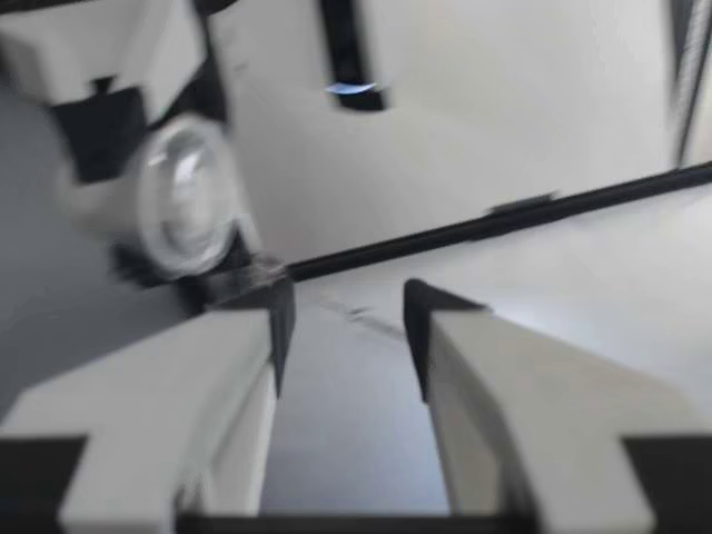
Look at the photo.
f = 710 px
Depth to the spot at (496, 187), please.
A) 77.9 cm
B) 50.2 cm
A)
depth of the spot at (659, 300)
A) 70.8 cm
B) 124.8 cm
A)
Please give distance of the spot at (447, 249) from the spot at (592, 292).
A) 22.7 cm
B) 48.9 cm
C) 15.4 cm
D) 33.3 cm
C)
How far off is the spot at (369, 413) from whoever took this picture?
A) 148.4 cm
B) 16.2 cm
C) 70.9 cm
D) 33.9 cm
C)
